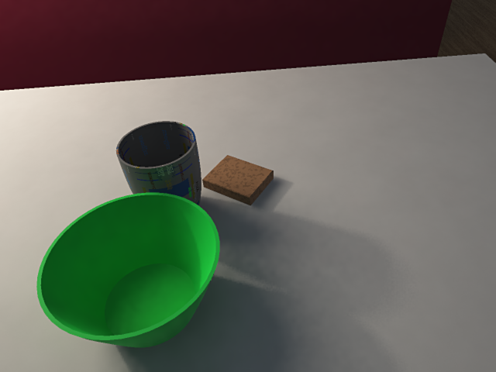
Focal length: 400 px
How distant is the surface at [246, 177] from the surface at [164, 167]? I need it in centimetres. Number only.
12.7
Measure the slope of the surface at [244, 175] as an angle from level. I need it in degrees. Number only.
0
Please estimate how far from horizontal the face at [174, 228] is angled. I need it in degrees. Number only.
68
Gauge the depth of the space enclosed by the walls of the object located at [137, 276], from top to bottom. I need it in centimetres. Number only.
6.8
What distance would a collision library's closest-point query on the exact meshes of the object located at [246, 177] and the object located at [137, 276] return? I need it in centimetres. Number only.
9.2
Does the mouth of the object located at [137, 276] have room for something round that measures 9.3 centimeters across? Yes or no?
Yes.
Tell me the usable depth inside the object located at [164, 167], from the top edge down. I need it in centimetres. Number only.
9.0
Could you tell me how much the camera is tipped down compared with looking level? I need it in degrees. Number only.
42
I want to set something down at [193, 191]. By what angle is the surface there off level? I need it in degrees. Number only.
84
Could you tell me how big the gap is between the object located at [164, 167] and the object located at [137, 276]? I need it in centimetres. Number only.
0.7
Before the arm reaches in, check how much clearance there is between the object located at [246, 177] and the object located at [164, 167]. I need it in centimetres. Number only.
1.5
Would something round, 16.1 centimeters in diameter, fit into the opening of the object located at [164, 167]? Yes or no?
No.
